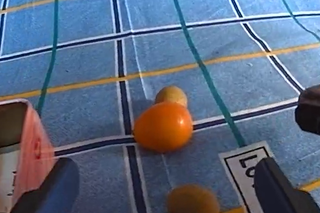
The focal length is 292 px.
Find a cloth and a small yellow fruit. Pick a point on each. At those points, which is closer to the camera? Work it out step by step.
Cloth: at (221, 27), depth: about 34.7 cm
Small yellow fruit: at (171, 96), depth: about 21.8 cm
Compare the depths: 21.8 < 34.7
Closer to the camera: small yellow fruit
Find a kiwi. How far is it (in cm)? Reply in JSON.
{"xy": [193, 207], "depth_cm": 14.4}
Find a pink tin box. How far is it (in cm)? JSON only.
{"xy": [38, 141], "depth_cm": 17.3}
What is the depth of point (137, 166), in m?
0.191
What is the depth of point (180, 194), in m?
0.150
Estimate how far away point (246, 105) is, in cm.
23.6
